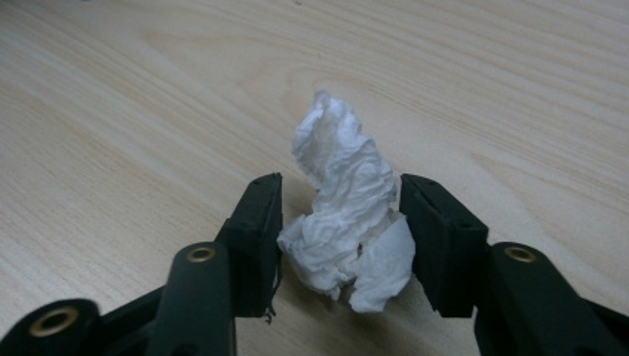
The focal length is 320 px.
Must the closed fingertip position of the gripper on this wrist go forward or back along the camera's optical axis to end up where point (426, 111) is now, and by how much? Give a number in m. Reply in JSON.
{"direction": "forward", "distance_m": 0.022}

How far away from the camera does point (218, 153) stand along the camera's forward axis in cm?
12.7

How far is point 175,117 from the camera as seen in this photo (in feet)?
0.440

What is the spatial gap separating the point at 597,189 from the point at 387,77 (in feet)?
0.297

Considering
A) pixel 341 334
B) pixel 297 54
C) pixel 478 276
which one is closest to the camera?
pixel 478 276

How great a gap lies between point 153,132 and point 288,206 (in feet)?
0.213

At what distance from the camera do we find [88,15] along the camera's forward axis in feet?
0.531

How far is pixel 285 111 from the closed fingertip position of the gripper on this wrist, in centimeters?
4.6

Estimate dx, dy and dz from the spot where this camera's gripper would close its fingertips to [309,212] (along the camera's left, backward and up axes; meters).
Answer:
(0.010, -0.002, -0.006)

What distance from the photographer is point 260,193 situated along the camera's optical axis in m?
0.082

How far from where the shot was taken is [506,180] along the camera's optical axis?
12.1 centimetres

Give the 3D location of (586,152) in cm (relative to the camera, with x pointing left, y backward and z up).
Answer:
(-10.7, -12.6, 1.0)

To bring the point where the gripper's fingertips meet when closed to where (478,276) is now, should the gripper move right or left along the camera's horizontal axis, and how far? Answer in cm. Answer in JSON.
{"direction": "right", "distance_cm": 2.6}

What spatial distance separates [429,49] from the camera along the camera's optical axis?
15.0cm

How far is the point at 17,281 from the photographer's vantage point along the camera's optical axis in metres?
0.106

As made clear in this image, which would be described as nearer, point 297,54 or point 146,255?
point 146,255

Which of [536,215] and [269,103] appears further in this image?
[269,103]

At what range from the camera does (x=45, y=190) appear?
0.120m

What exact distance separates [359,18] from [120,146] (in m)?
0.124

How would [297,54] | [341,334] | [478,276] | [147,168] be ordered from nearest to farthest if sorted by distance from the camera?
[478,276] < [341,334] < [147,168] < [297,54]

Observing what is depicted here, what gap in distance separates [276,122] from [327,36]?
54 mm

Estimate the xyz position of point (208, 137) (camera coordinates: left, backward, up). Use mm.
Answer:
(42, -130, 16)

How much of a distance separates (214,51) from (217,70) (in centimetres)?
1.2

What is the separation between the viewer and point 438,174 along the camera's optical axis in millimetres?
122

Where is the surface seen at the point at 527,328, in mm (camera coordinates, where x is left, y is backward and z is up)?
(-32, -49, -23)

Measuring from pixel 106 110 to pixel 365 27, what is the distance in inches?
4.86
